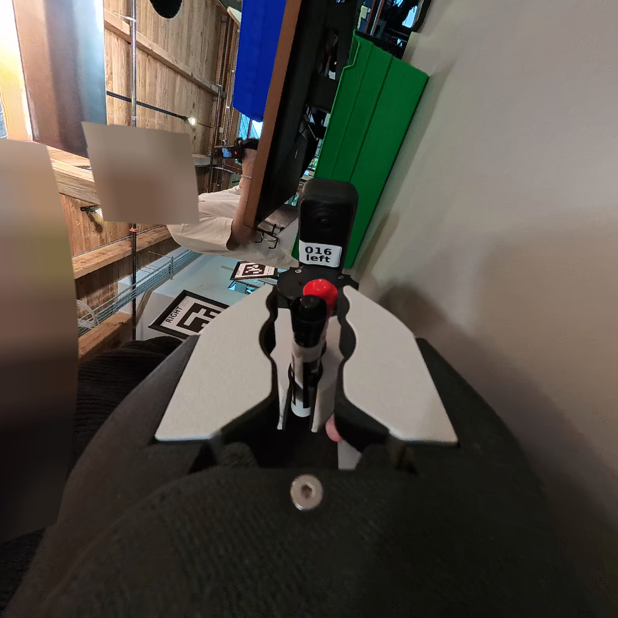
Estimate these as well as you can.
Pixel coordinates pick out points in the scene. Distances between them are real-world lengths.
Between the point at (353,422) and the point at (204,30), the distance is 640 centimeters.
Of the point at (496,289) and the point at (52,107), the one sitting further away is the point at (52,107).
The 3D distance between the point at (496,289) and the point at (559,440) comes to 6 centimeters.
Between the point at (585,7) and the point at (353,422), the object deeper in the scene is the point at (585,7).
